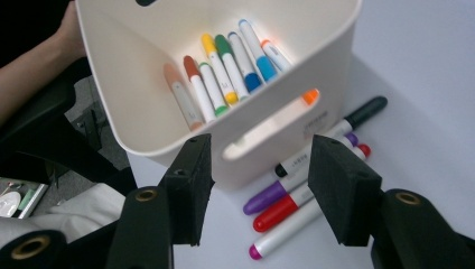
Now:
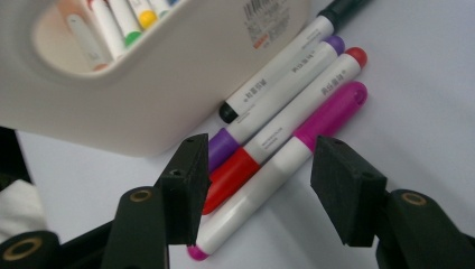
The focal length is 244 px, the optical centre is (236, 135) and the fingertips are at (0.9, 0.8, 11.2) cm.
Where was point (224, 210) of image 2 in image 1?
[273, 231]
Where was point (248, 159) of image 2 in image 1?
[291, 202]
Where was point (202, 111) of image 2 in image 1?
[265, 168]
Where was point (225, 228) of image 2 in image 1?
[273, 242]
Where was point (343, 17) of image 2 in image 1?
[358, 122]
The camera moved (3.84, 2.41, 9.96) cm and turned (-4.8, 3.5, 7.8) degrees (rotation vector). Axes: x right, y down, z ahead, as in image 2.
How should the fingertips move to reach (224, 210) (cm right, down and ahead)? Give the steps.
Same point in image 1: (273, 231)
Lens distortion: small
Corrected for the turn = (273, 231) rotated by (4.8, -3.5, -7.8) degrees = (268, 203)
Disparity in x = 268 − 224 = 44 px
Pixels from centre = 268 − 236 = 32 px
Depth = (focal length × move right − pixels from centre × move ahead) / disparity = (244 × 3.84 − 32 × 9.96) / 44 = (936.96 − 318.72) / 44 = 618.24 / 44 = 14.1 cm
Right of the camera = (x − centre x) × depth / focal length = (224 − 236) × 14.1 / 244 = -0.7 cm
Down from the camera = (y − centre y) × depth / focal length = (210 − 135) × 14.1 / 244 = 4.3 cm
From the fingertips = (right, down, depth) − fingertips = (-0.7, 4.3, 14.1) − (0.9, 0.8, 11.2) = (-1.6, 3.5, 2.9) cm
Between the fingers? no
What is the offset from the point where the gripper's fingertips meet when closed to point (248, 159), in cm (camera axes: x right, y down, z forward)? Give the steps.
Same point in image 1: (291, 202)
Lens distortion: small
Corrected for the turn = (291, 202) rotated by (4.8, -3.5, -7.8) degrees = (282, 173)
Disparity in x = 282 − 248 = 34 px
Pixels from centre = 282 − 236 = 46 px
Depth = (focal length × move right − pixels from centre × move ahead) / disparity = (244 × 3.84 − 46 × 9.96) / 34 = (936.96 − 458.16) / 34 = 478.8 / 34 = 14.1 cm
Right of the camera = (x − centre x) × depth / focal length = (248 − 236) × 14.1 / 244 = 0.7 cm
Down from the camera = (y − centre y) × depth / focal length = (159 − 135) × 14.1 / 244 = 1.4 cm
From the fingertips = (right, down, depth) − fingertips = (0.7, 1.4, 14.1) − (0.9, 0.8, 11.2) = (-0.2, 0.6, 2.9) cm
Between the fingers? no
